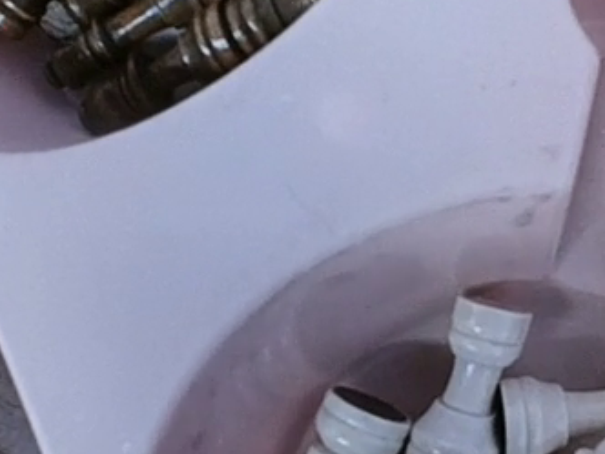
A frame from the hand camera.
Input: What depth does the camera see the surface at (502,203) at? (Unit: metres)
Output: 0.076 metres
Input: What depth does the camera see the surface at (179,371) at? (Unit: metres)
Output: 0.081 metres
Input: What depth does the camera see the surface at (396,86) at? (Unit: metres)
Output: 0.080 metres
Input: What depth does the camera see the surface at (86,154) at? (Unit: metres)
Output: 0.089 metres
